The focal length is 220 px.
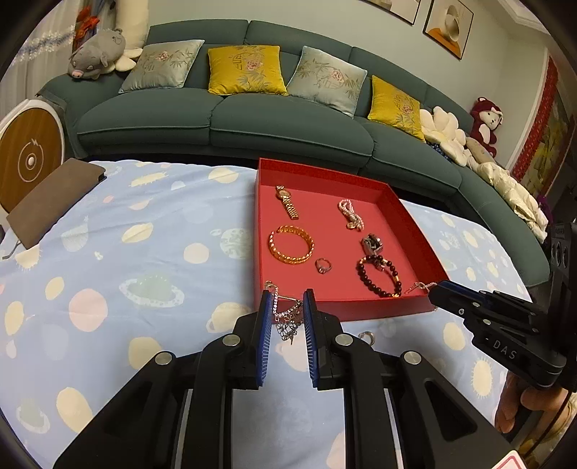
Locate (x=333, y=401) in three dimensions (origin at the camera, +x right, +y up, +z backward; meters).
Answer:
(0.038, -0.140, -0.159)

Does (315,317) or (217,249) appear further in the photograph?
(217,249)

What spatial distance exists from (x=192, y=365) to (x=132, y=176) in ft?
1.202

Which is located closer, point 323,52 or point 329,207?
point 329,207

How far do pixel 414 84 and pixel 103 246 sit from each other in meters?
1.961

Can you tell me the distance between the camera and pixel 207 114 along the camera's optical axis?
0.727 metres

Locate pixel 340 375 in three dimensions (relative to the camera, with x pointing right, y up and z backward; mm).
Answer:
(17, -43, -62)

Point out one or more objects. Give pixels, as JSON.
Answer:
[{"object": "silvery filigree earring", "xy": [287, 321]}]

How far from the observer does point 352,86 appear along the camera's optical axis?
1.021 m

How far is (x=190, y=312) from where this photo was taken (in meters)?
0.188

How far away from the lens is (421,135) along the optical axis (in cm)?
113.0

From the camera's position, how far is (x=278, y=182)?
0.357 metres

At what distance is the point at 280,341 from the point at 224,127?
0.808 metres

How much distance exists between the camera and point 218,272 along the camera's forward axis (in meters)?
0.228

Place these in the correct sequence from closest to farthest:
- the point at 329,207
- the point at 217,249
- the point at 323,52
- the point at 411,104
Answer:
the point at 217,249
the point at 329,207
the point at 323,52
the point at 411,104

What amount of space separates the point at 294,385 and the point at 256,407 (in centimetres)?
3.9

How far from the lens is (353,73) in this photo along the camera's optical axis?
39.40 inches

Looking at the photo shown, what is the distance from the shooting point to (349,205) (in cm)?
35.9
